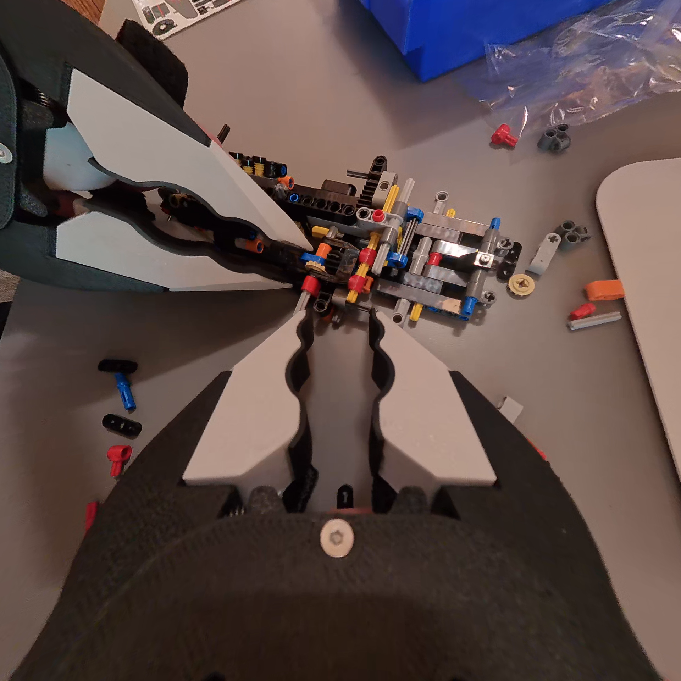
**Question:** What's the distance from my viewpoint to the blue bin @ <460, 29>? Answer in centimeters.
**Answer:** It's about 18.7 centimetres away.

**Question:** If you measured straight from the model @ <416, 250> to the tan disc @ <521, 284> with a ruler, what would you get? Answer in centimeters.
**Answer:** I get 6.1 centimetres.

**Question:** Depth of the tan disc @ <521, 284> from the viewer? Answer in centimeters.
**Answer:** Close to 15.9 centimetres.

